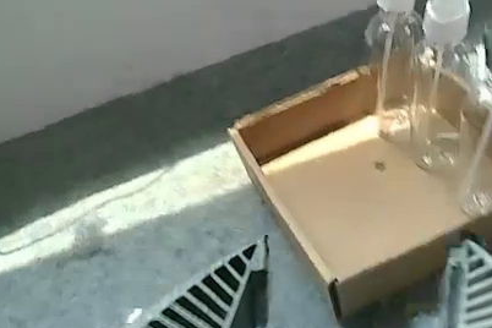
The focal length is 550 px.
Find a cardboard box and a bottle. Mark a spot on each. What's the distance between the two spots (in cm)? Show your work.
Cardboard box: pixel (371, 218), depth ≈ 35.1 cm
Bottle: pixel (442, 53), depth ≈ 31.0 cm
Gap in the image plane ≈ 10.2 cm
Depth gap = 35.1 − 31.0 = 4.1 cm
Total distance = √(gap in the image plane² + depth gap²) = √(10.2² + 4.1²) = 11.0 cm
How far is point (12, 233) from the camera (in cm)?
41.4
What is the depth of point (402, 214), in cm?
34.7
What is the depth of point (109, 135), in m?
0.472
